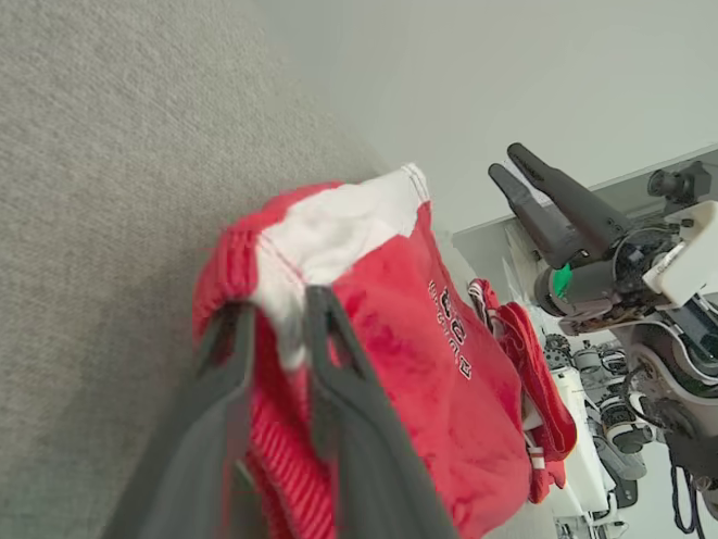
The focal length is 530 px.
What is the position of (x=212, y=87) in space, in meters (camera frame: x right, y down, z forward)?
(-0.056, -0.071, 0.198)

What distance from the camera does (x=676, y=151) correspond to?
44.62 inches

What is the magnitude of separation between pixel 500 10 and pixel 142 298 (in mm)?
738

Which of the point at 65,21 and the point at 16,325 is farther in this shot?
the point at 65,21

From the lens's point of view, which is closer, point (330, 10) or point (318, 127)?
point (318, 127)

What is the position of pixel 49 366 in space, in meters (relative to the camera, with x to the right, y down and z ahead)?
(-0.063, 0.020, 0.100)

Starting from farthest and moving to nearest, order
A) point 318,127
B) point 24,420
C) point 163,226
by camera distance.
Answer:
1. point 318,127
2. point 163,226
3. point 24,420

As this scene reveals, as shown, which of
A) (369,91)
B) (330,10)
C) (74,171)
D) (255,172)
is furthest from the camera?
(369,91)

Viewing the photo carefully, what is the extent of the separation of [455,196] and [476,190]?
4.1cm

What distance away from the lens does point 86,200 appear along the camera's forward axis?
12.2cm

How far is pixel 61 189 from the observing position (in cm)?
11.6

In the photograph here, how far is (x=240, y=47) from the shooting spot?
24.0 centimetres

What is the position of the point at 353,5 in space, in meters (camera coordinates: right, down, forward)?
(-0.007, -0.334, 0.678)

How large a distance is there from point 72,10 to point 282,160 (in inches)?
4.32

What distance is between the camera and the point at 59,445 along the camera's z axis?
3.81 inches

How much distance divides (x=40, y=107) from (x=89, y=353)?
0.203 feet

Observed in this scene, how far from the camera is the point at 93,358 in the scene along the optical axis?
0.110 metres

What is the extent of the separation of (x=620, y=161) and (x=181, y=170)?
44.28 inches

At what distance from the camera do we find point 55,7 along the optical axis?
13.3cm

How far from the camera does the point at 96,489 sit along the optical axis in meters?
0.102

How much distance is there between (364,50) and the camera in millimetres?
746

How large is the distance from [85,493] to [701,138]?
124.8 cm
